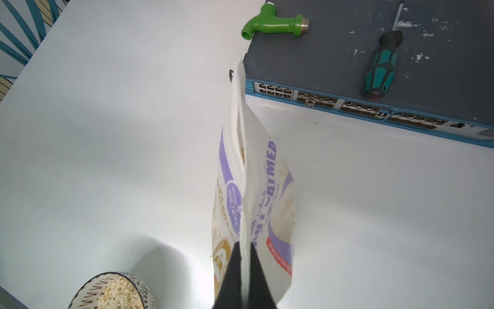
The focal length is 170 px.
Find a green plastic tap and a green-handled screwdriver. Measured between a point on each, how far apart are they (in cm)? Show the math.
Green plastic tap: at (275, 27), depth ≈ 27.8 cm
Green-handled screwdriver: at (382, 72), depth ≈ 21.6 cm
Difference in the image plane ≈ 15.4 cm
Depth difference = 27.8 − 21.6 = 6.2 cm
Distance = √(difference in the image plane² + depth difference²) = √(15.4² + 6.2²) = 16.6 cm
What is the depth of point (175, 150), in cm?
31.6
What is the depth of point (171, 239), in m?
0.275
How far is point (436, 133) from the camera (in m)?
0.249
